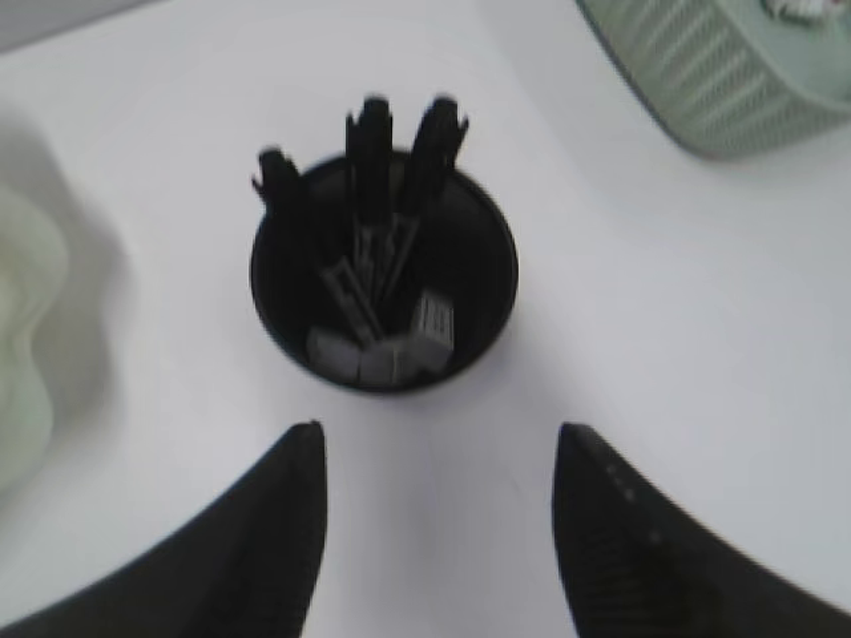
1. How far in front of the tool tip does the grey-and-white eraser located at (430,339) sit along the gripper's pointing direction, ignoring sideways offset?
3.5 inches
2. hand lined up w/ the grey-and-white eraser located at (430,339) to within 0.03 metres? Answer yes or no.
yes
